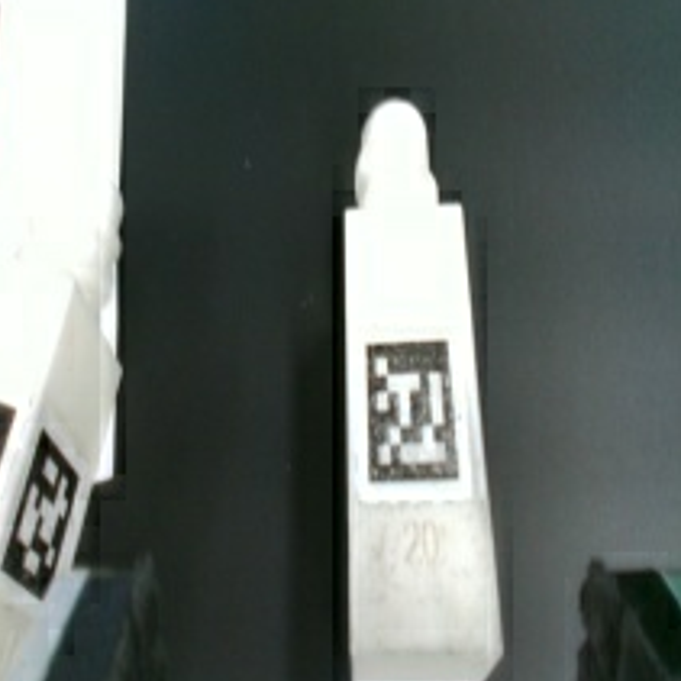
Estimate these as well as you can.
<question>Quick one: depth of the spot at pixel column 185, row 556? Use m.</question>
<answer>0.140 m, roughly.</answer>
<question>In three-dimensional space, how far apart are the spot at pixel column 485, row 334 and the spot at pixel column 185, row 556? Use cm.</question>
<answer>I get 9.4 cm.</answer>
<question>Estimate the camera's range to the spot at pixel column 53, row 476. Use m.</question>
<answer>Roughly 0.125 m from the viewpoint.</answer>
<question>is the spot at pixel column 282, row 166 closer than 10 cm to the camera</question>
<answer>No.</answer>
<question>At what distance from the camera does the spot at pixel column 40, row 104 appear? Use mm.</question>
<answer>Looks like 180 mm.</answer>
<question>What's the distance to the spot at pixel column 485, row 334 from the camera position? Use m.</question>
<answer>About 0.154 m from the camera.</answer>
